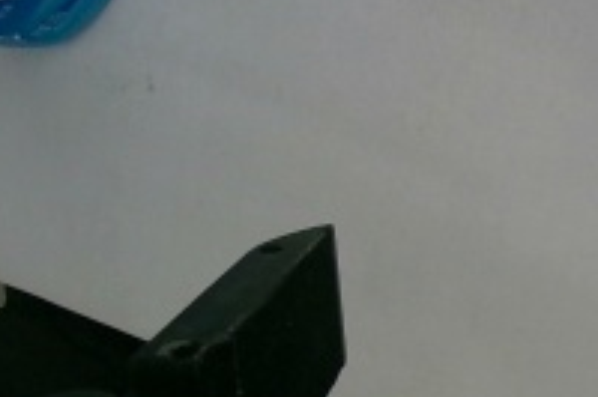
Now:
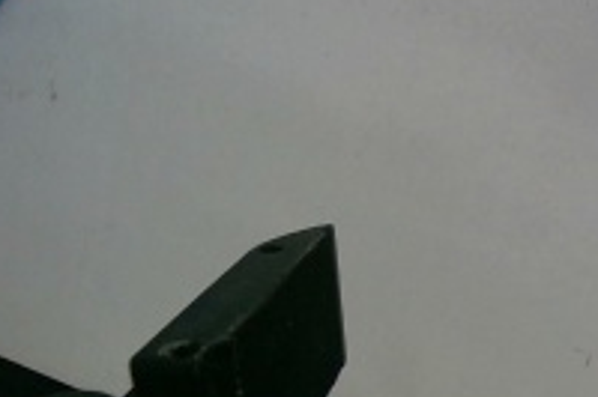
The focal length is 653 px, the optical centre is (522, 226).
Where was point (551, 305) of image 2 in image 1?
[596, 259]
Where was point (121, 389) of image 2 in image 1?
hidden
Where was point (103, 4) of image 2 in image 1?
[194, 4]
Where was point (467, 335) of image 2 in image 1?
[521, 289]
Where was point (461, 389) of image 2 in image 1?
[516, 338]
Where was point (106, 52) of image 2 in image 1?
[196, 46]
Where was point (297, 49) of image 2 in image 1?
[365, 36]
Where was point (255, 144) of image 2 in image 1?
[329, 123]
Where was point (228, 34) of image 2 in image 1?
[304, 26]
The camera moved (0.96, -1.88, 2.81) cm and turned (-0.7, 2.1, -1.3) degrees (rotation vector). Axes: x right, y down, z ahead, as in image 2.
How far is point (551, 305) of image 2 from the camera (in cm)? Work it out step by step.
Match in image 1: (596, 259)
Lens distortion: small
Without the rotation = (596, 259) rotated by (0.7, -2.1, 1.3) degrees = (571, 252)
Disparity in y = 252 - 305 = -53 px
Pixels from centre = 252 - 226 = 26 px
Depth = (focal length * move down - pixels from centre * move ahead) / disparity = (653 * (-1.88) - 26 * 2.81) / (-53) = (-1227.64 - 73.06) / (-53) = -1300.7 / (-53) = 24.5 cm
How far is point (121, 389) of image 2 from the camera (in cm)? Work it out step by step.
Match in image 1: hidden, so can't triangulate
Depth ≈ 27.8 cm
